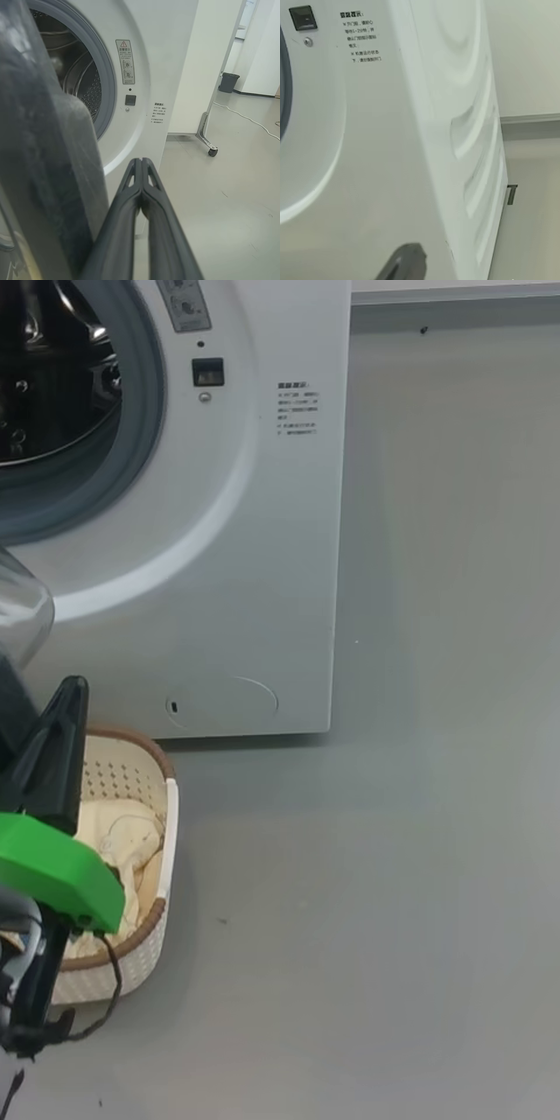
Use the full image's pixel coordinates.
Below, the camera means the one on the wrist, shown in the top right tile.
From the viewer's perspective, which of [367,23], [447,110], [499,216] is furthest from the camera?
[499,216]

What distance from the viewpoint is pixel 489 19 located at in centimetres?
104.9

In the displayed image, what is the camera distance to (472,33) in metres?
0.678

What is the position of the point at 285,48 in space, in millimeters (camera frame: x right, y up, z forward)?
(-131, 89, 498)

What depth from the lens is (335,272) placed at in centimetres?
62.4

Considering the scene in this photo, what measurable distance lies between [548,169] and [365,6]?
0.706m

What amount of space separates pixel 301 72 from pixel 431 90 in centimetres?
13.4

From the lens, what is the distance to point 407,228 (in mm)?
550

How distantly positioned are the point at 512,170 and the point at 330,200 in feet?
1.949

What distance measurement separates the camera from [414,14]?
47.4cm

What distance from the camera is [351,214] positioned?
56.2 cm

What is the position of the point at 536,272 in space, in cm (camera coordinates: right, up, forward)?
(19.5, -22.6, 72.8)

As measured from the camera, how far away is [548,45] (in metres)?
1.043

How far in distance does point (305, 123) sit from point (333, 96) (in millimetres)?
56

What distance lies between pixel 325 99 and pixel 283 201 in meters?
0.169

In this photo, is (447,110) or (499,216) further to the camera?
(499,216)

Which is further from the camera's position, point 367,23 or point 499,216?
point 499,216

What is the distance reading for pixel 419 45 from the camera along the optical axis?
1.571 feet

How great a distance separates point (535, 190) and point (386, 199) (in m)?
0.517

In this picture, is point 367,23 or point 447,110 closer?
point 367,23

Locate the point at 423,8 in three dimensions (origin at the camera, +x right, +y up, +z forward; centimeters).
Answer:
(0.5, 13.5, 49.3)

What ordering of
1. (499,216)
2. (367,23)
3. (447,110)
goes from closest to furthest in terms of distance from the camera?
(367,23)
(447,110)
(499,216)

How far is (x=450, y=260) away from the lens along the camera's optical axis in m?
0.557
